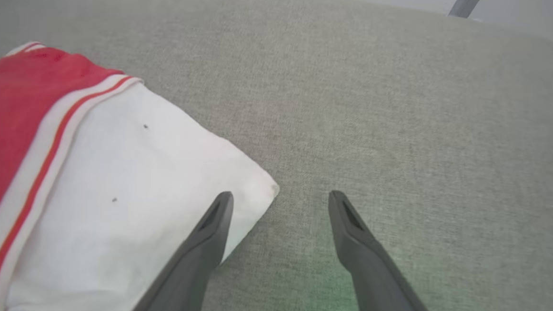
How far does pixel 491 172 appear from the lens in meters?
0.145

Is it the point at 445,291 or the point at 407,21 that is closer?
the point at 445,291

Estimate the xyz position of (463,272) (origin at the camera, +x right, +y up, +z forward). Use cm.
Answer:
(9.6, -6.0, 11.7)

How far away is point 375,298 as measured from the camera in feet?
0.210

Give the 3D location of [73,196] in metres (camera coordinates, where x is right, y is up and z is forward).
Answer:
(-0.094, -0.019, 0.106)

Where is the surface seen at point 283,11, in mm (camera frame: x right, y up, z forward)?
(6, 135, 220)

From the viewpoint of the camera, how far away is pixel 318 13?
22.3 cm

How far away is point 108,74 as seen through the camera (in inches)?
5.79

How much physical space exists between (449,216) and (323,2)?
8.71 inches

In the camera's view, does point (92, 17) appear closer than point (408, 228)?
No

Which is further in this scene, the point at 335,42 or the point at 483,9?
the point at 483,9

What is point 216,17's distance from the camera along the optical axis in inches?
8.21

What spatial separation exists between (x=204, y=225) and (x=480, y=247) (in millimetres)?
143

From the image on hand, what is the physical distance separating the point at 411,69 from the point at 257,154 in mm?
146

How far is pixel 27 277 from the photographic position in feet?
0.297

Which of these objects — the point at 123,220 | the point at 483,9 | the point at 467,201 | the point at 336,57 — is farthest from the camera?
the point at 483,9

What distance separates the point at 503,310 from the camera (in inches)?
4.35

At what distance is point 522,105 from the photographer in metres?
0.180

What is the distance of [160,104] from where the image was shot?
141 mm

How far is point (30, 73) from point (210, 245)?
17.0cm

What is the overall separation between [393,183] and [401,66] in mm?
107

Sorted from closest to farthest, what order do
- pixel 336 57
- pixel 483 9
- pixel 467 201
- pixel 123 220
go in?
1. pixel 123 220
2. pixel 467 201
3. pixel 336 57
4. pixel 483 9

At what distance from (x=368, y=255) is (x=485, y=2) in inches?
22.14
